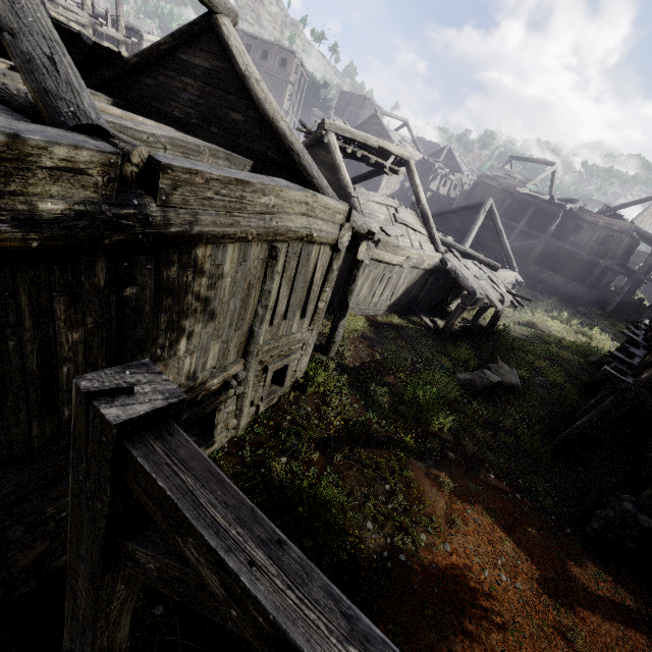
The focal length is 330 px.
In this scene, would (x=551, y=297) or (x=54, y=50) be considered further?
(x=551, y=297)

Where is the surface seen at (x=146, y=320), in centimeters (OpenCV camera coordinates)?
(-193, -6, 351)

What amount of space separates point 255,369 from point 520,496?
7.52m

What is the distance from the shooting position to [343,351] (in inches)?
438

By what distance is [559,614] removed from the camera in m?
6.09

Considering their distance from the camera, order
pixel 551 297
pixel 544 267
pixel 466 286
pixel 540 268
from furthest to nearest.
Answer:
pixel 544 267, pixel 540 268, pixel 551 297, pixel 466 286

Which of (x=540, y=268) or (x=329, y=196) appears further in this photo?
(x=540, y=268)

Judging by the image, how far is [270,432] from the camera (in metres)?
7.38

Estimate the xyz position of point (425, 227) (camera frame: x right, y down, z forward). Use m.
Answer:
(4.69, -4.65, 15.41)

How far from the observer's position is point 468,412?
10586 millimetres

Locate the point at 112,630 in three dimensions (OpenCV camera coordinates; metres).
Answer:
(-1.30, 1.85, 1.98)

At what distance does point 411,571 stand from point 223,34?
11.4 m

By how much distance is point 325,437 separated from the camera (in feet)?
25.6

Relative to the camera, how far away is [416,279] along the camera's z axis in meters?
15.1

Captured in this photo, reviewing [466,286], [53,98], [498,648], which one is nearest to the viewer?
[53,98]

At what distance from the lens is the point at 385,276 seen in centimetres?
1366

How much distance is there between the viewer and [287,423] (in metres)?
7.75

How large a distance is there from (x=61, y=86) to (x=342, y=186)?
11.1 metres

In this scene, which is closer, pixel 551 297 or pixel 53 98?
pixel 53 98

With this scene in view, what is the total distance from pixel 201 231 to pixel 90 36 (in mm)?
8038

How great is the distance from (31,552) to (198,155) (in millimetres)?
6086

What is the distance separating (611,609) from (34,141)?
36.8 feet

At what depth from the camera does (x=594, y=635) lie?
5.98 meters
